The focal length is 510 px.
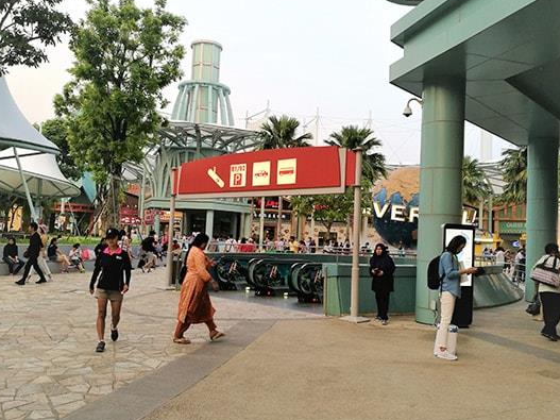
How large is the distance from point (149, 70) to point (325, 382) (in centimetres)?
1740

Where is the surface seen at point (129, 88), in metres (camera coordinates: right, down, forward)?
(-6.04, -4.85, 20.53)

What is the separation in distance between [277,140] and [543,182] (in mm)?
23410

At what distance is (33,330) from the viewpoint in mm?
8099

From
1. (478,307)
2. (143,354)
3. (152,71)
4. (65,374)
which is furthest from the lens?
(152,71)

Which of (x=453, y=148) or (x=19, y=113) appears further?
(x=19, y=113)

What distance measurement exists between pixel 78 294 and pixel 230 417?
31.4 ft

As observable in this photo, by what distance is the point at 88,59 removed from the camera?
20043 mm

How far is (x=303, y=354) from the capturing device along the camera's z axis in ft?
23.1

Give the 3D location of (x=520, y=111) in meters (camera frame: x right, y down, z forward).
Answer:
(5.76, -2.37, 12.36)

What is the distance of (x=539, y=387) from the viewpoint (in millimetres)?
5699

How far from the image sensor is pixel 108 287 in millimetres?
7069

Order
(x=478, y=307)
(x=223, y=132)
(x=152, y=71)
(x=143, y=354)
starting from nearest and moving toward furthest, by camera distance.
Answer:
(x=143, y=354), (x=478, y=307), (x=152, y=71), (x=223, y=132)

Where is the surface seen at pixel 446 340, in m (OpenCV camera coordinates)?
(2.28, 1.78, 7.02)

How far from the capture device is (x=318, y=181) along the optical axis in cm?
1056

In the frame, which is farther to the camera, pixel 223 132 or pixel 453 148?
pixel 223 132

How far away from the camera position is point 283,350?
23.9ft

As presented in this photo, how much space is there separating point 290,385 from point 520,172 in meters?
43.7

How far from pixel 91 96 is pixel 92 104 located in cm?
37

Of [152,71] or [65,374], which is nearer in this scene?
[65,374]

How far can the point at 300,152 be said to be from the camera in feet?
36.3

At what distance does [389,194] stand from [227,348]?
27.1m

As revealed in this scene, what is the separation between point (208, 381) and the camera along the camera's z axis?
18.6 ft
